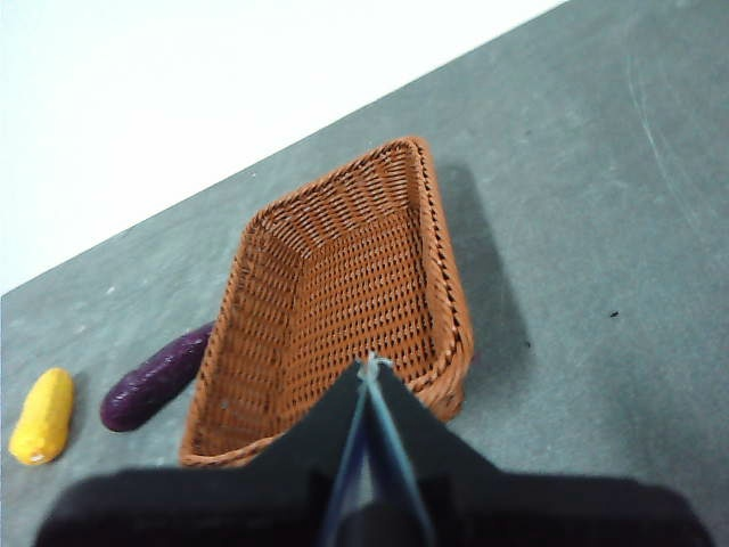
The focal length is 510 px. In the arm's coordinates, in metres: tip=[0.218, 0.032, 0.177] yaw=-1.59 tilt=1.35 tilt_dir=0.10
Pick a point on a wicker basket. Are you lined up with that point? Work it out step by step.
Wicker basket: pixel (345, 272)
Spot straight below the gripper: below the picture
Gap right in the picture ~ -0.099 m
Gap up in the picture ~ 0.282 m
Picture right, in the arm's axes = (cos(yaw), sin(yaw)) = (cos(-1.59), sin(-1.59)) = (-0.019, -1.000)
Picture up, in the arm's axes = (-sin(yaw), cos(yaw)) = (1.000, -0.019)
Move = gap right * picture right + gap up * picture up = -0.099 * (-0.019, -1.000) + 0.282 * (1.000, -0.019) = (0.284, 0.094) m
Goal = tip + move = (0.218, 0.032) + (0.284, 0.094) = (0.502, 0.126) m
Length of the move = sqrt(0.284**2 + 0.094**2) = 0.299 m
Lined up (within 0.02 m)? 0.299 >= 0.02, so no
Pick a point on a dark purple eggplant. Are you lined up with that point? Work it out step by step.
Dark purple eggplant: pixel (145, 390)
Spot straight below the gripper: below the picture
Gap right in the picture ~ -0.289 m
Gap up in the picture ~ 0.218 m
Picture right, in the arm's axes = (cos(yaw), sin(yaw)) = (cos(-1.59), sin(-1.59)) = (-0.019, -1.000)
Picture up, in the arm's axes = (-sin(yaw), cos(yaw)) = (1.000, -0.019)
Move = gap right * picture right + gap up * picture up = -0.289 * (-0.019, -1.000) + 0.218 * (1.000, -0.019) = (0.223, 0.285) m
Goal = tip + move = (0.218, 0.032) + (0.223, 0.285) = (0.441, 0.317) m
Length of the move = sqrt(0.223**2 + 0.285**2) = 0.362 m
Lined up (within 0.02 m)? 0.362 >= 0.02, so no
